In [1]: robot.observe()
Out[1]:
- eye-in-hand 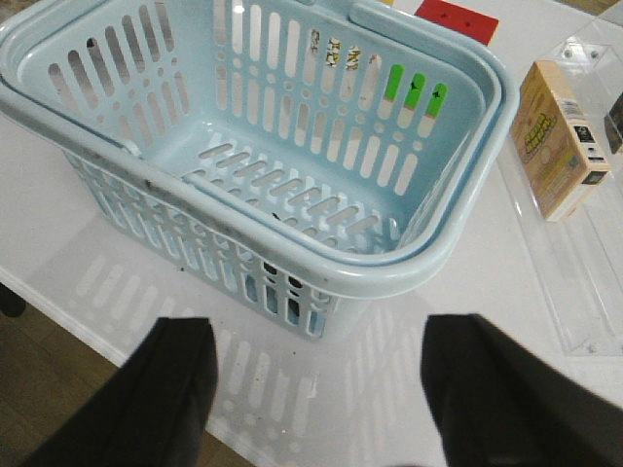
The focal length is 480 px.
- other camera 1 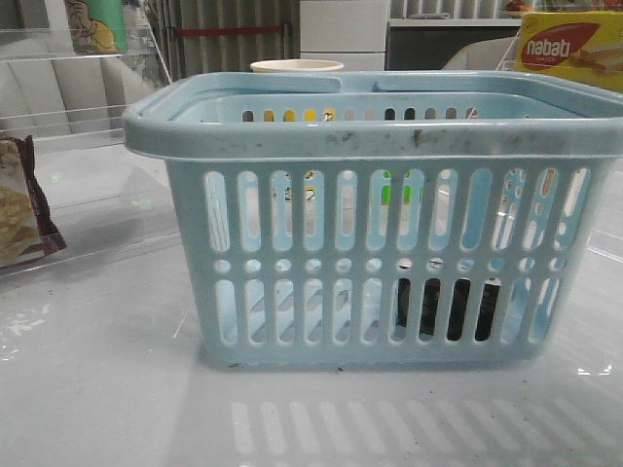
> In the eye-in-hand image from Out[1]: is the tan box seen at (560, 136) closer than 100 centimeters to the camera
yes
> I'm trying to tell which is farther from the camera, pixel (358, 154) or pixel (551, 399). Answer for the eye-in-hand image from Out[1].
Pixel (358, 154).
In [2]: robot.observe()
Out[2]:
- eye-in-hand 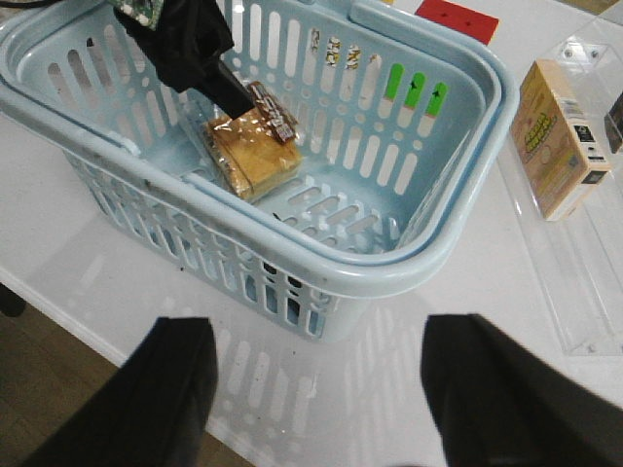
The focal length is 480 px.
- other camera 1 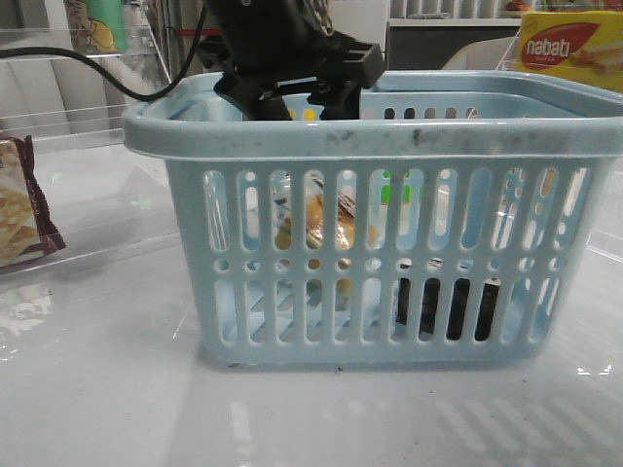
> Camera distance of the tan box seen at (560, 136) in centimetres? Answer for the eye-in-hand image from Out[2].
47.0 centimeters, roughly.
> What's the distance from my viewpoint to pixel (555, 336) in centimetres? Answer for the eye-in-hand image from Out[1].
Maybe 43.0 centimeters.
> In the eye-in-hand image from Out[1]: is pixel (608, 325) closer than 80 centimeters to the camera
yes
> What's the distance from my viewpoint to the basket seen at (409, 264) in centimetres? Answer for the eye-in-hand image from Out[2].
The depth is 23.8 centimeters.
